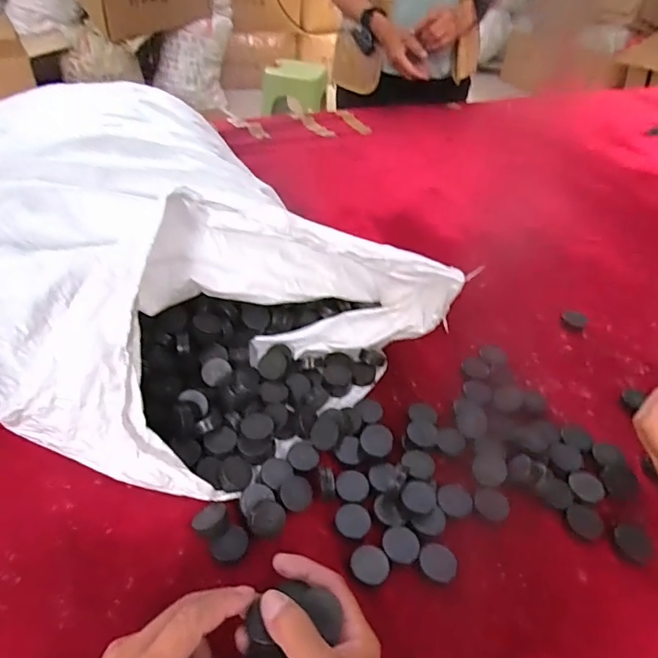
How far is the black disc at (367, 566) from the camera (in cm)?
42.3
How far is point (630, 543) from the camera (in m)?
0.444
